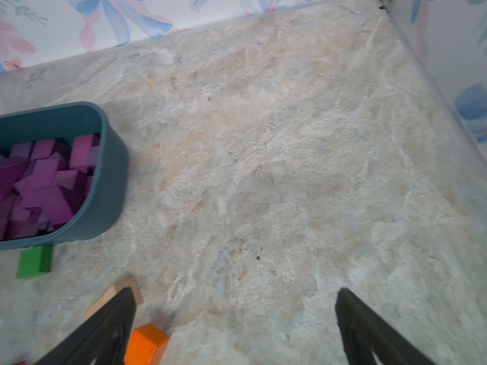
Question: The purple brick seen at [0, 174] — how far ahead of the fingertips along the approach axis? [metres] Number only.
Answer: 0.182

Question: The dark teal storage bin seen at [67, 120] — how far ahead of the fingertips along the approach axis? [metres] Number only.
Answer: 0.217

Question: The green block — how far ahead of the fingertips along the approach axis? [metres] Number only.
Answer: 0.127

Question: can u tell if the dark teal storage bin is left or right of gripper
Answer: left

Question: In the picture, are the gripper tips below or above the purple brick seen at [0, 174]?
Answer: below

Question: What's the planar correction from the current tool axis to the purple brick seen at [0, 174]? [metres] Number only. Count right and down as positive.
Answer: (-0.319, 0.024)

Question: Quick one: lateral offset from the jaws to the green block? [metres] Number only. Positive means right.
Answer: -0.257

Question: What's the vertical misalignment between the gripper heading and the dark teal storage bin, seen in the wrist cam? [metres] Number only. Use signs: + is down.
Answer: -0.033

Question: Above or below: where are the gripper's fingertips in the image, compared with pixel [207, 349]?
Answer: above

